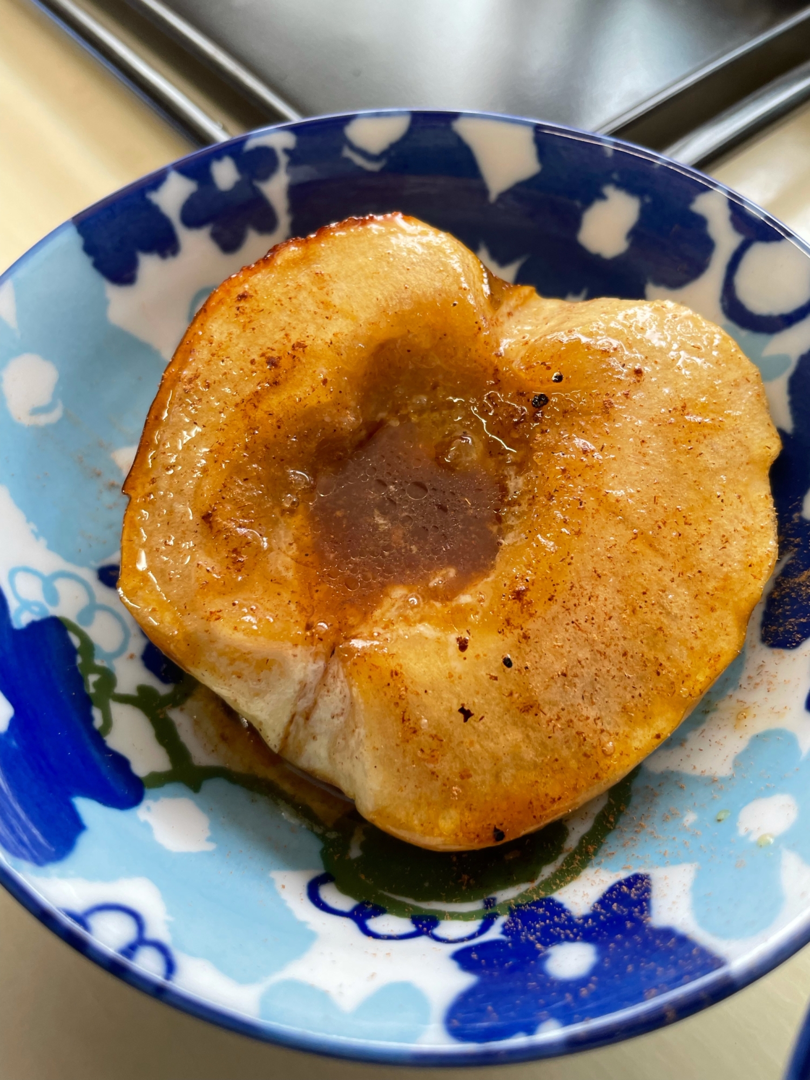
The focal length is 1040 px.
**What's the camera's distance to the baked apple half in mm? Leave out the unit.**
134

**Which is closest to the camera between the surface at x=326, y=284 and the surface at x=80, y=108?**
surface at x=326, y=284

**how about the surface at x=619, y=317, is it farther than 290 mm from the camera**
nope

